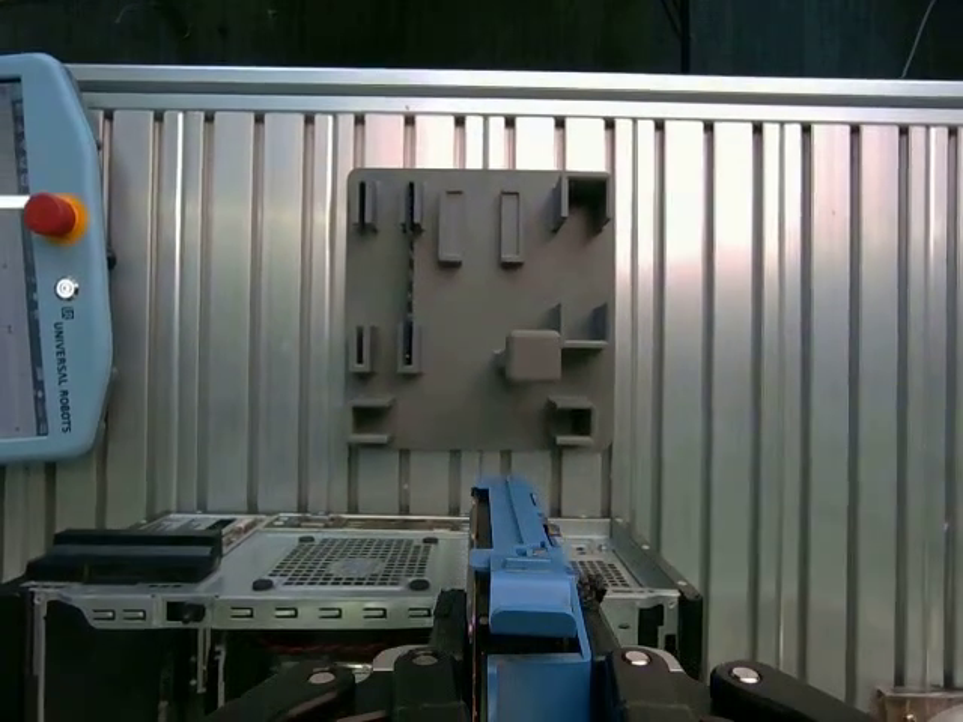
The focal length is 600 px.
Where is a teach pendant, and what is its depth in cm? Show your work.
Location: (45, 256)
Endpoints: (56, 60), (56, 459)
Span in the image = 459 − 60 = 399 px
Real span ≈ 28.7 cm
Distance from the camera = focal length × real span ÷ span in the image = 600 × 28.7 ÷ 399 = 43.2 cm
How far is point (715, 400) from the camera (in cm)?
47.0
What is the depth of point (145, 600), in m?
0.29
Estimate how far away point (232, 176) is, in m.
0.46
